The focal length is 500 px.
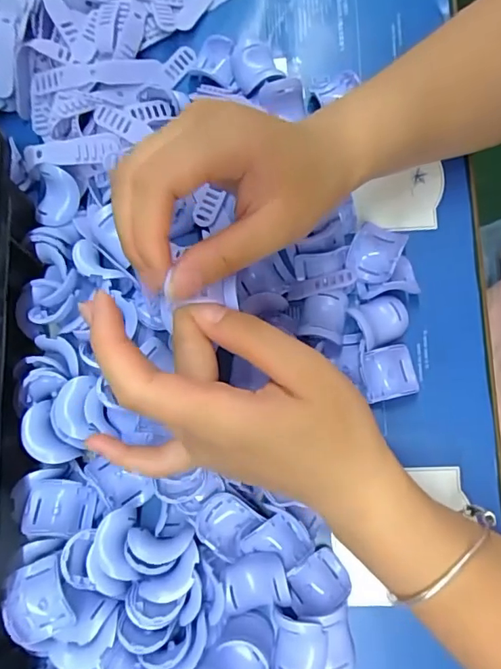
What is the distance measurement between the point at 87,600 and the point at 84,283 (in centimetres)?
18.5

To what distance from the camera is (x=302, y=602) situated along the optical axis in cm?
28.8

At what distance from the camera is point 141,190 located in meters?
0.194

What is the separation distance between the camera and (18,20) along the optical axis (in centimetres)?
34.6

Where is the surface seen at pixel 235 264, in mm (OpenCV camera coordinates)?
(-6, -30, 218)

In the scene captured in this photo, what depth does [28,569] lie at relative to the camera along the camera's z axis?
27.4 cm

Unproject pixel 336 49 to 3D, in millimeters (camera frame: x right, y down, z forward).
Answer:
(62, -204, 365)

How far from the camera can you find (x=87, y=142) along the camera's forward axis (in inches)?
12.80

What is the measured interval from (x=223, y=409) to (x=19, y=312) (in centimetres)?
18.2

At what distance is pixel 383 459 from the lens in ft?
0.724

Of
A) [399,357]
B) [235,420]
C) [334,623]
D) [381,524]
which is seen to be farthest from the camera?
[399,357]

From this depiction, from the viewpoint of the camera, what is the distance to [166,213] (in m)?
0.197

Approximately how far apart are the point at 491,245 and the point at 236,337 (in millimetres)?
336

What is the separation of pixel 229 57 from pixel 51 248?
0.182 m

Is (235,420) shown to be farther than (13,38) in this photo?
No

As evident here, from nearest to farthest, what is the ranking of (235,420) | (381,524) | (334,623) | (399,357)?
(235,420)
(381,524)
(334,623)
(399,357)

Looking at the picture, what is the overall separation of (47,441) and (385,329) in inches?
8.35

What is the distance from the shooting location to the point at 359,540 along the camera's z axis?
230 mm

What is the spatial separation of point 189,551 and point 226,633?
5.4cm

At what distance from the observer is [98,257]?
1.077 ft

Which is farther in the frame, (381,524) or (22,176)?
(22,176)

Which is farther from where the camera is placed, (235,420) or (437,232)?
(437,232)

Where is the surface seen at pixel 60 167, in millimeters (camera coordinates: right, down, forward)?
(-120, -105, 326)
